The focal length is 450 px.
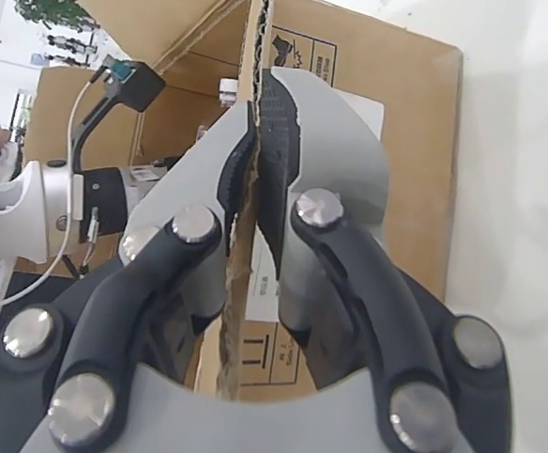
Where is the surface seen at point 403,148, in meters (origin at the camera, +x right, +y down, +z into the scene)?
(0.074, -0.044, 0.263)

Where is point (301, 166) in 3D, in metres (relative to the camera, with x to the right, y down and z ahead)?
(0.005, -0.012, 0.097)

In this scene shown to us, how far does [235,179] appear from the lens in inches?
4.10

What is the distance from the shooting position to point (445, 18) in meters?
0.302

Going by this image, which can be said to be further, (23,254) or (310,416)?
(23,254)

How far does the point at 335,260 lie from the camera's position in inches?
3.27

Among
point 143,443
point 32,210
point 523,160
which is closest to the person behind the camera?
point 143,443

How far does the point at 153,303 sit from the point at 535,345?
234 mm

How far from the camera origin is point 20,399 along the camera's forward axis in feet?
0.227

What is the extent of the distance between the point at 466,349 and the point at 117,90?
0.342 metres

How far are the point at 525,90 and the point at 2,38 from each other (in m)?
6.984

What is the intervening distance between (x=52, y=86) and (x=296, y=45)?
1.049ft

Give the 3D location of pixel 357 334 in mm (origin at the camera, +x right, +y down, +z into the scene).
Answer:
(13, 17, 79)

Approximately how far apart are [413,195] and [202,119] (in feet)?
0.920

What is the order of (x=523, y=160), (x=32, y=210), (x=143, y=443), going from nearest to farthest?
(x=143, y=443) < (x=523, y=160) < (x=32, y=210)

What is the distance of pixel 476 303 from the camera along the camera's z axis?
0.927ft

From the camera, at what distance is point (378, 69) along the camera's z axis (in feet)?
0.816

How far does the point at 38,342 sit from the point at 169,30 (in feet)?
1.091

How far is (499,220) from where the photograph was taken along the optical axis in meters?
0.268

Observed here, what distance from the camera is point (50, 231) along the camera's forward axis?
1.123ft

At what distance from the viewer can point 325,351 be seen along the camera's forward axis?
3.68 inches

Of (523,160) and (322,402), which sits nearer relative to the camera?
(322,402)
